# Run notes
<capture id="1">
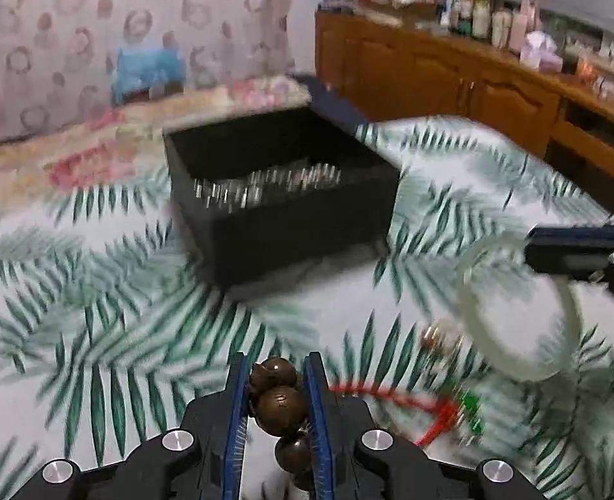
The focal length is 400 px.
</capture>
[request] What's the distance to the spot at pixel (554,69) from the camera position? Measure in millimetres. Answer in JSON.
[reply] {"estimate_mm": 1110}
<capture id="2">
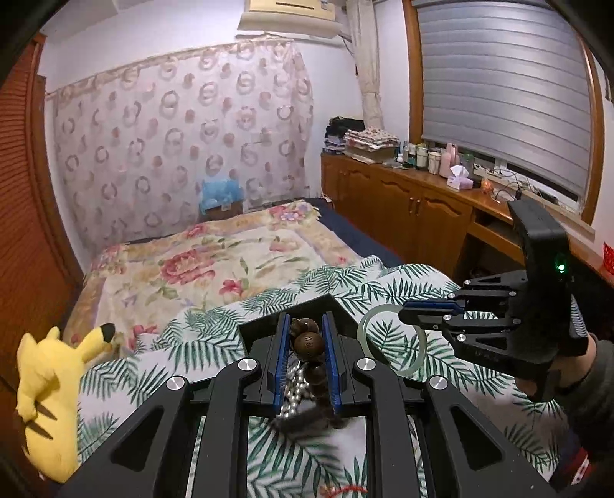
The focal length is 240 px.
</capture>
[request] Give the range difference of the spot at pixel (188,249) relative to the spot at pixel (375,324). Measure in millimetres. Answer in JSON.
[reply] {"estimate_mm": 752}
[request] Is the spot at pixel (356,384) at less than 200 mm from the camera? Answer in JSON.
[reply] {"estimate": true}
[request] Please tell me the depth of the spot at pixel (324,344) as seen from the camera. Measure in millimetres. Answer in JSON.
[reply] {"estimate_mm": 106}
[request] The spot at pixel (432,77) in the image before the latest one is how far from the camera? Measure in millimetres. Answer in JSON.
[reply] {"estimate_mm": 1466}
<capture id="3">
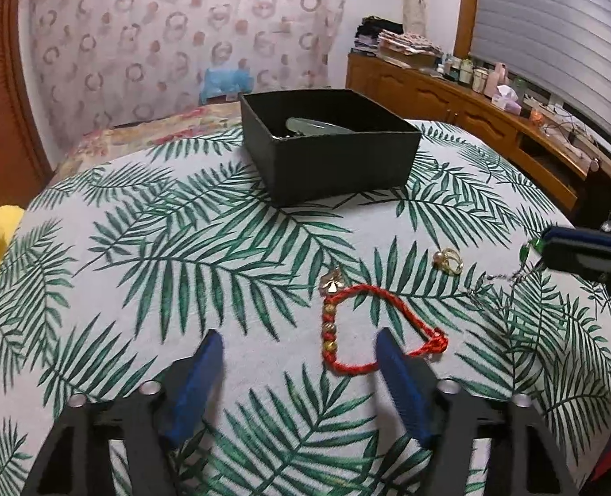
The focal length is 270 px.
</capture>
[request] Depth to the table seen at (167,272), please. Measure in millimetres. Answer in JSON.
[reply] {"estimate_mm": 158}
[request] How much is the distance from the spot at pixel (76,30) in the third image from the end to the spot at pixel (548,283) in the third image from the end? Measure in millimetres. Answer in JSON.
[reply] {"estimate_mm": 2071}
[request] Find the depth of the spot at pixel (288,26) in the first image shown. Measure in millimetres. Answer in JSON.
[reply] {"estimate_mm": 1987}
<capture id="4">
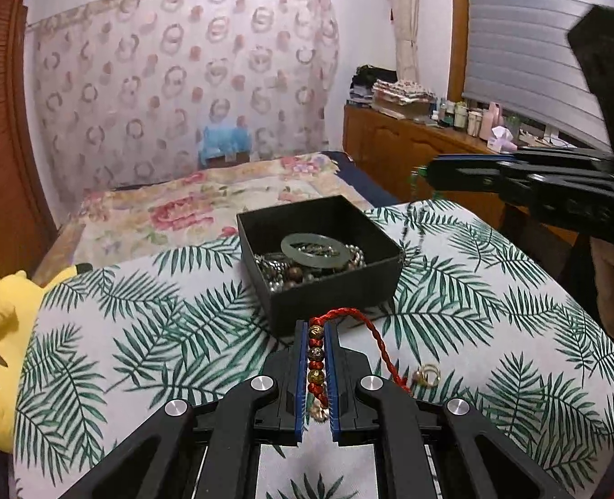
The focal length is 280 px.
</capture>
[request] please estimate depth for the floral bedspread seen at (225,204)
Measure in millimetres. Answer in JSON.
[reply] {"estimate_mm": 1056}
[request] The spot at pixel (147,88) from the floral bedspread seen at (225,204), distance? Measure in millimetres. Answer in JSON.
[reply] {"estimate_mm": 1260}
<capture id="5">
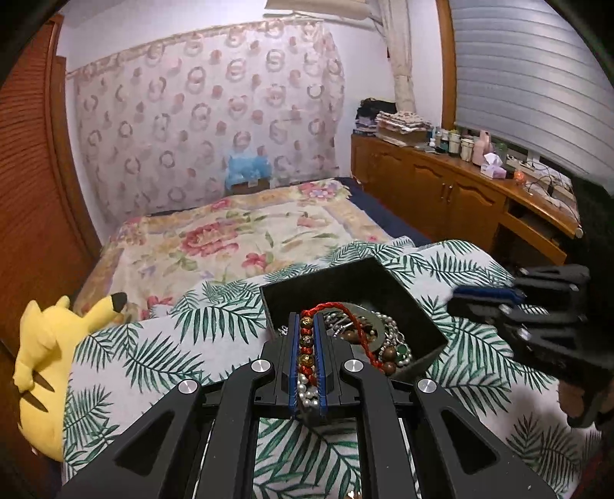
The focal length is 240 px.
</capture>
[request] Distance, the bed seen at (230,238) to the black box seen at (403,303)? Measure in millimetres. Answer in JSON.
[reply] {"estimate_mm": 857}
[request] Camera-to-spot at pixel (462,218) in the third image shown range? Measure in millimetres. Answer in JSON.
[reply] {"estimate_mm": 215}
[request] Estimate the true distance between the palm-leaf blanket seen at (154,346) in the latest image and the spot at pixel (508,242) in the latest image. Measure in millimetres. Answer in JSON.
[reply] {"estimate_mm": 1609}
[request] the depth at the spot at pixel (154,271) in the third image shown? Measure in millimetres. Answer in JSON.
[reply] {"estimate_mm": 158}
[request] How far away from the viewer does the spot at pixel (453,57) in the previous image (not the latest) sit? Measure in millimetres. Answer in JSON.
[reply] {"estimate_mm": 1375}
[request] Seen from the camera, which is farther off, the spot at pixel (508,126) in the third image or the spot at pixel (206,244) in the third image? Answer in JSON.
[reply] {"estimate": "spot at pixel (508,126) in the third image"}
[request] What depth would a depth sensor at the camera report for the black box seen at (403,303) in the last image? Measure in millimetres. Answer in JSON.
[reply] {"estimate_mm": 214}
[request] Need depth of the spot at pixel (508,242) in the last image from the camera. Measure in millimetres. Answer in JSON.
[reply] {"estimate_mm": 1025}
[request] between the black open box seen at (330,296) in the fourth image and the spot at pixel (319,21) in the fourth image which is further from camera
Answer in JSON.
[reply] {"estimate": "spot at pixel (319,21) in the fourth image"}
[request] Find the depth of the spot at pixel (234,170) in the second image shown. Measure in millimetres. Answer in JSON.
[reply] {"estimate_mm": 1835}
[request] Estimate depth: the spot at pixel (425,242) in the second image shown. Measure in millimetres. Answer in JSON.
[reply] {"estimate_mm": 1348}
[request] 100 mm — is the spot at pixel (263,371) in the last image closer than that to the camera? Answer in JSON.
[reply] {"estimate": true}
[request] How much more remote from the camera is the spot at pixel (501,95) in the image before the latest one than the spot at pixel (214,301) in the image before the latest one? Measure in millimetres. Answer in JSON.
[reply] {"estimate_mm": 970}
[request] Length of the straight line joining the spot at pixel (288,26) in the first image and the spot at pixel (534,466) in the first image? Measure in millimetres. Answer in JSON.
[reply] {"estimate_mm": 2298}
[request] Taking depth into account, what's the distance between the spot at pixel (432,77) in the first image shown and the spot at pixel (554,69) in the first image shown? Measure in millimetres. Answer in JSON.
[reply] {"estimate_mm": 524}
